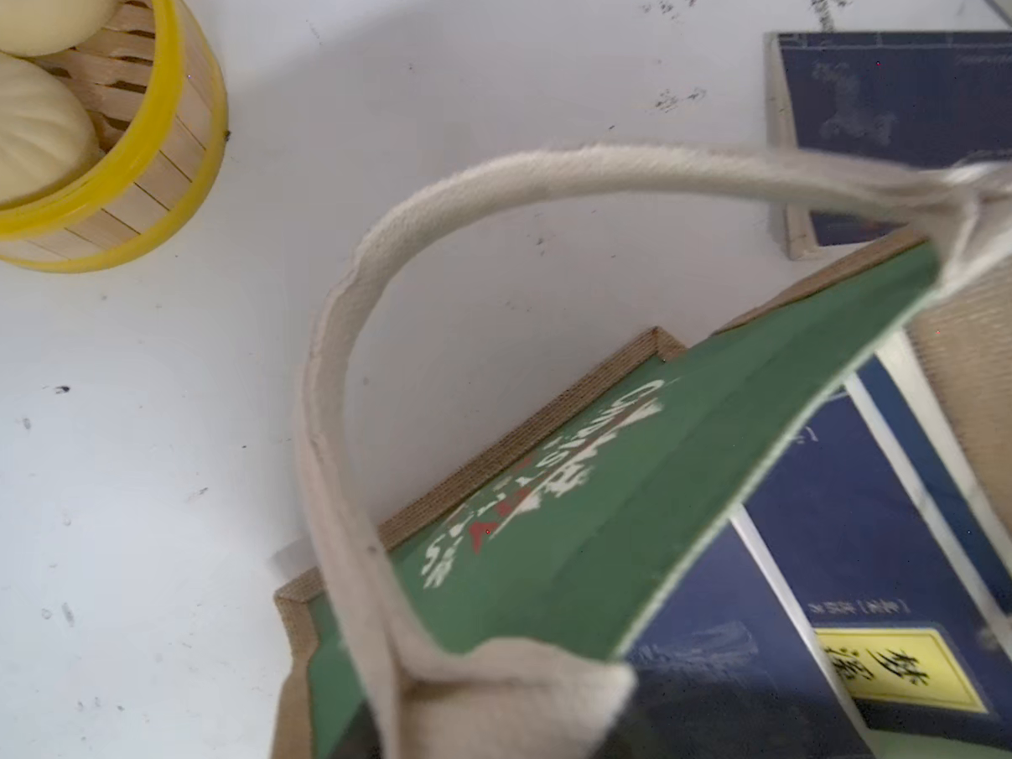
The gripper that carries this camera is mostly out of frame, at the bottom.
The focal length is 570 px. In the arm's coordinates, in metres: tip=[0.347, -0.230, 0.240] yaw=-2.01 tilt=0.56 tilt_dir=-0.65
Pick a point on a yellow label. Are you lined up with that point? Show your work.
Yellow label: at (896, 664)
Going straight down, the gripper lands at: (440, 531)
Error right in the picture ~ 0.152 m
Error up in the picture ~ -0.027 m
Picture right, in the arm's axes = (cos(yaw), sin(yaw)) = (cos(-2.01), sin(-2.01)) = (-0.425, -0.905)
Picture up, in the arm's axes = (-sin(yaw), cos(yaw)) = (0.905, -0.425)
Move = error right * picture right + error up * picture up = 0.152 * (-0.425, -0.905) + (-0.027) * (0.905, -0.425) = (-0.089, -0.126) m
New position = tip + move = (0.347, -0.230) + (-0.089, -0.126) = (0.258, -0.356) m
Length of the move = sqrt((-0.089)**2 + (-0.126)**2) = 0.154 m
Lined up (within 0.02 m)? 0.154 >= 0.02, so no
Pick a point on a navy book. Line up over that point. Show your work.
Navy book: at (908, 98)
Going straight down, the gripper lands at: (440, 531)
Error right in the picture ~ 0.286 m
Error up in the picture ~ 0.245 m
Picture right, in the arm's axes = (cos(yaw), sin(yaw)) = (cos(-2.01), sin(-2.01)) = (-0.425, -0.905)
Picture up, in the arm's axes = (-sin(yaw), cos(yaw)) = (0.905, -0.425)
Move = error right * picture right + error up * picture up = 0.286 * (-0.425, -0.905) + 0.245 * (0.905, -0.425) = (0.100, -0.363) m
New position = tip + move = (0.347, -0.230) + (0.100, -0.363) = (0.447, -0.593) m
Length of the move = sqrt(0.100**2 + (-0.363)**2) = 0.377 m
Lined up already (within 0.02 m)? 0.377 >= 0.02, so no
